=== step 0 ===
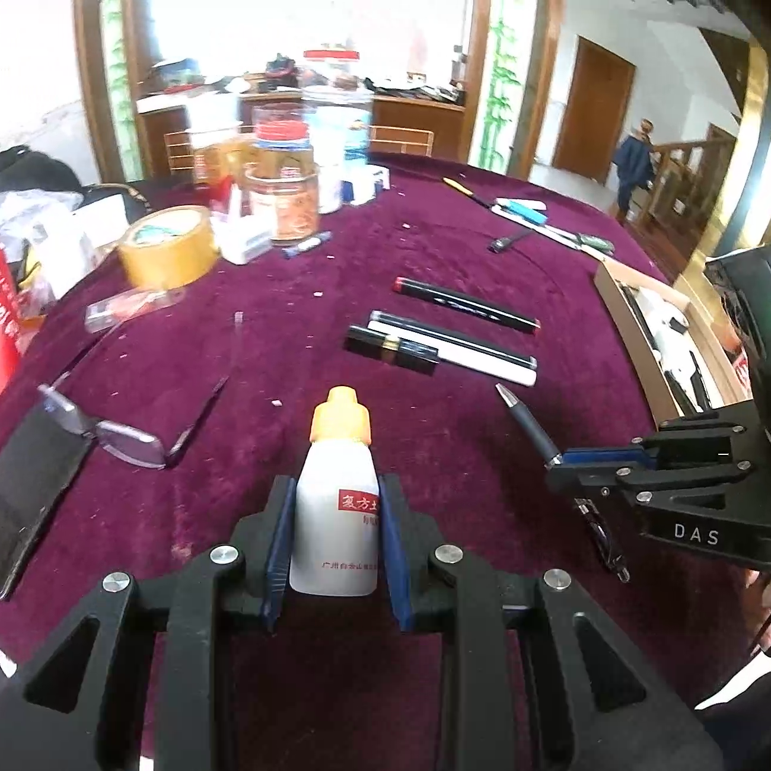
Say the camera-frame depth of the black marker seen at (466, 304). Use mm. 320
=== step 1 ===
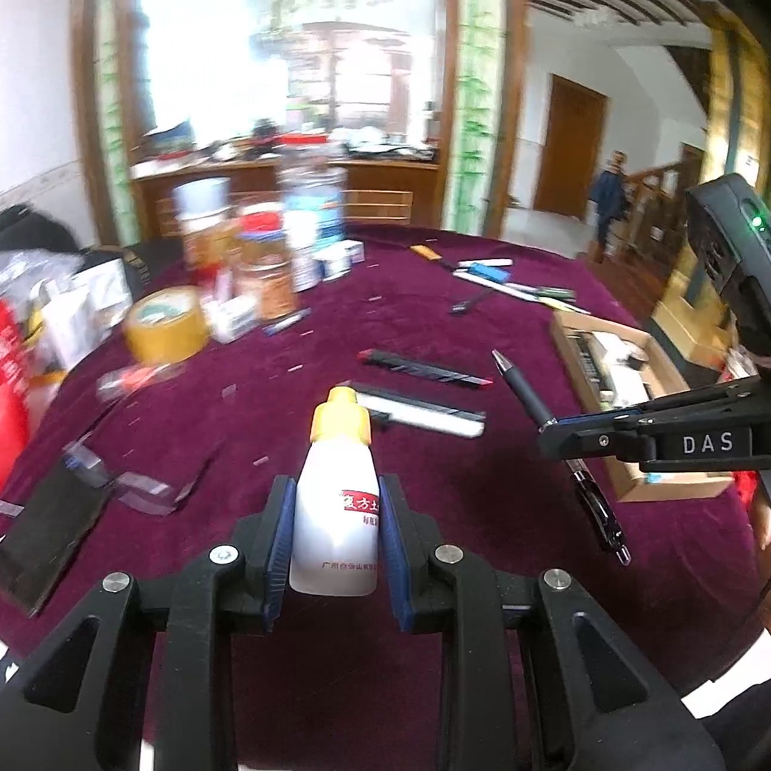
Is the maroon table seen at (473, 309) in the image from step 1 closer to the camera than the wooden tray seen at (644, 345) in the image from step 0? no
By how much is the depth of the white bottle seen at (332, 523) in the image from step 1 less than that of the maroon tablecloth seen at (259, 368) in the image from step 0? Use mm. 175
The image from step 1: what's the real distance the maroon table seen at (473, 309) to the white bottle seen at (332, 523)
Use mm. 492
